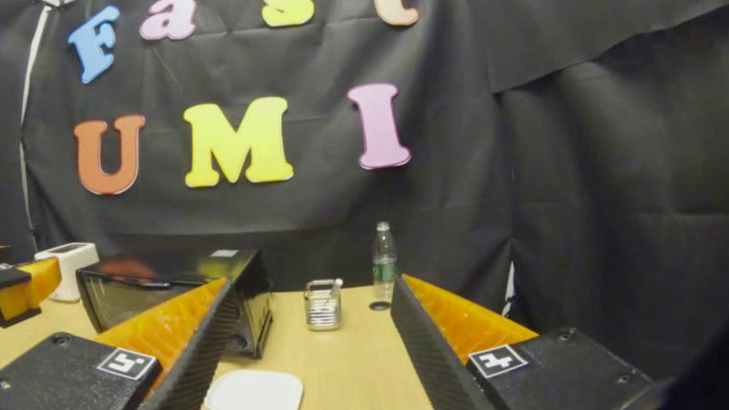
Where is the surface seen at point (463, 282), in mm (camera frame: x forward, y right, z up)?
(1051, 350, -311)

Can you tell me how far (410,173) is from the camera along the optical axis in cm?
101.7

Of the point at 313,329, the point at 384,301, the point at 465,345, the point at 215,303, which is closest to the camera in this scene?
the point at 465,345

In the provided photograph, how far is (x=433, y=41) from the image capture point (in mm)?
1006

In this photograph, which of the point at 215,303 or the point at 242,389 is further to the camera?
the point at 242,389

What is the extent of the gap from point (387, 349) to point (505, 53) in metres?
1.044

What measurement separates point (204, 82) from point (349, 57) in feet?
1.713

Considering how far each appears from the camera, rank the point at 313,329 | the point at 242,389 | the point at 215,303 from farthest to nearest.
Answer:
the point at 313,329 → the point at 242,389 → the point at 215,303

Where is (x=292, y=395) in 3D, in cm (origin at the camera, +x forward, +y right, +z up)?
(39.8, -9.1, -33.9)

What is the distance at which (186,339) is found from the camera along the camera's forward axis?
9.2 centimetres

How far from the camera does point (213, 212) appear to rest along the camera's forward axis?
92.7 cm

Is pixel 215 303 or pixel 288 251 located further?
pixel 288 251

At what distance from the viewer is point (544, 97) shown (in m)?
0.799

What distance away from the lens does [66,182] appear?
0.796 metres

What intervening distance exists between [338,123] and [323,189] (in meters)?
0.242

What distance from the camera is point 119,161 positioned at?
851 millimetres

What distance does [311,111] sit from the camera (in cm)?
98.0

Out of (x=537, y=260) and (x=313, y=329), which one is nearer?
(x=313, y=329)

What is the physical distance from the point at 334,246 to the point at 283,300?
263mm

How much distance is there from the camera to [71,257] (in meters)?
0.639

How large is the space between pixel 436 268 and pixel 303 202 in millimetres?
507

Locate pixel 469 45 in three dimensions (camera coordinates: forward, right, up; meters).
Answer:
(1.029, 0.431, 0.660)

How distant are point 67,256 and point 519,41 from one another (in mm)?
1610
